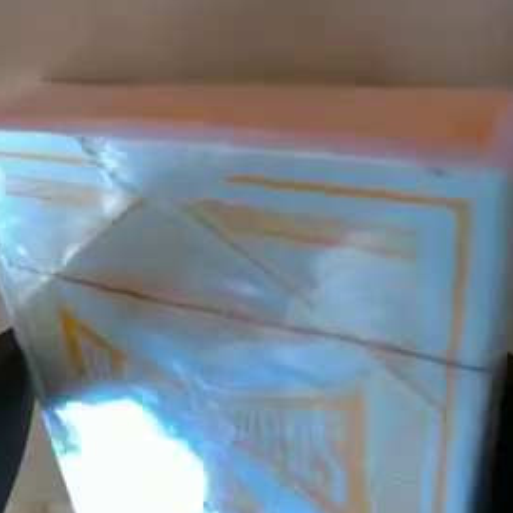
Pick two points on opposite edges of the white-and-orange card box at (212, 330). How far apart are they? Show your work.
Real size: about 6.3 cm
Endpoints: (16, 329), (500, 333)
Size in pixels = sqrt((500 - 16)^2 + (333 - 329)^2) = 484 px
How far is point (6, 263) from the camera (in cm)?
8.5
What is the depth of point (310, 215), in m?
0.065
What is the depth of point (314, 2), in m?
0.081
